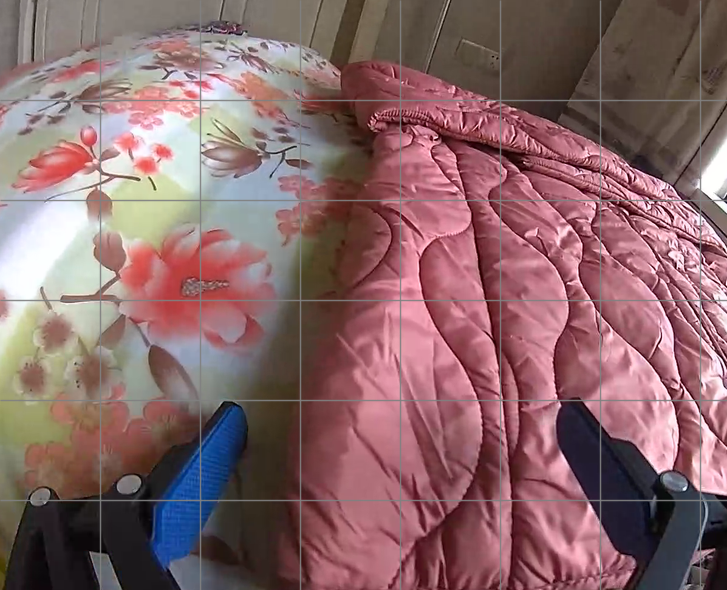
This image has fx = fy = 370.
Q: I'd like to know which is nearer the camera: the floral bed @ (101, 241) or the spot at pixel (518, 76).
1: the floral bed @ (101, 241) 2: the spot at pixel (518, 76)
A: 1
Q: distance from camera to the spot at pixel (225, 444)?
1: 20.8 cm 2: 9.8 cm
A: 2
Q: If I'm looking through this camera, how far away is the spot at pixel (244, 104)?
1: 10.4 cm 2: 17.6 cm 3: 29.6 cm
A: 3
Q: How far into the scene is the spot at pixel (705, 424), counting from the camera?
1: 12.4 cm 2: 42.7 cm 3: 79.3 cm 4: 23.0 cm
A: 1
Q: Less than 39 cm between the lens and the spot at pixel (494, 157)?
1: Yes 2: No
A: 1
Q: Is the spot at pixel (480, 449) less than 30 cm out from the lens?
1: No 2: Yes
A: 2
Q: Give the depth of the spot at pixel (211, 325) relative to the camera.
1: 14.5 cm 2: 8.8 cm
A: 1
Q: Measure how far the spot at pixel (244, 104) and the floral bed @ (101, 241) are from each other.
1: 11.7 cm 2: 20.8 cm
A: 2
